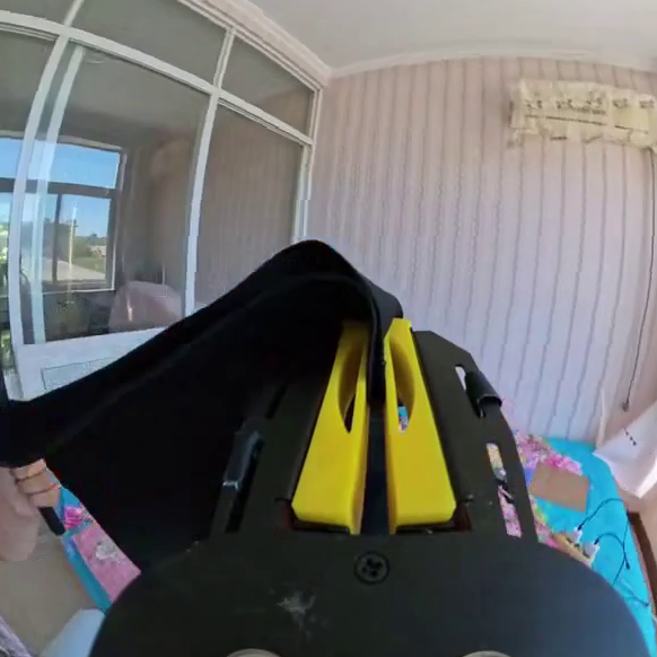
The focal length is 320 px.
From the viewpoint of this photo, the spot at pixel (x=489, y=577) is 3.9 cm away.
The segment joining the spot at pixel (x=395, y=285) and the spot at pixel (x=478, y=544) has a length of 214.5 cm.
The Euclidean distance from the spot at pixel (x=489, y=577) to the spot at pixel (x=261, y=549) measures 4.0 cm.
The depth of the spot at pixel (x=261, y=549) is 5.0 cm.
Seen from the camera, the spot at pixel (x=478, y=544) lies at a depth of 4.5 cm.
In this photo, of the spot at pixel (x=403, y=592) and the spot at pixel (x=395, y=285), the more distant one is the spot at pixel (x=395, y=285).
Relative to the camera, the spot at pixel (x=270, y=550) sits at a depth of 5.0 cm.
